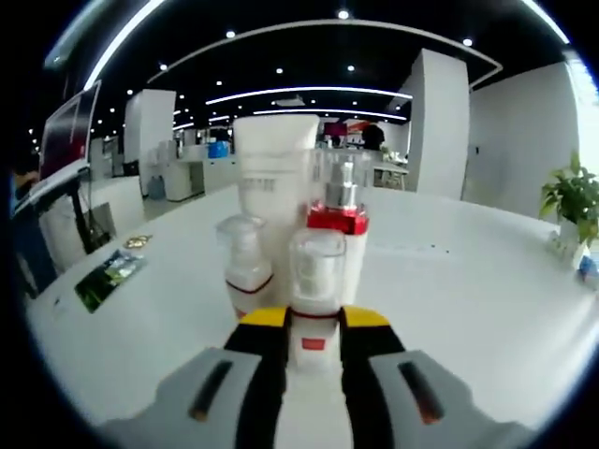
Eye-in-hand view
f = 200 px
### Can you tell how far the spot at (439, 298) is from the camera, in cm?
The camera is 20.8 cm from the spot at (439, 298).

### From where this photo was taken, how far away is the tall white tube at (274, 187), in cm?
It's about 12.2 cm away.

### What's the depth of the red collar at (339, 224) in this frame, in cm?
Close to 11.2 cm.

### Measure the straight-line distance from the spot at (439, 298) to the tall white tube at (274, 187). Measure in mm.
Approximately 247 mm.

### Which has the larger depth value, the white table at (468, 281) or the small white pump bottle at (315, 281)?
The white table, it's more distant.

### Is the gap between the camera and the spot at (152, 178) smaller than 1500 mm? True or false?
false

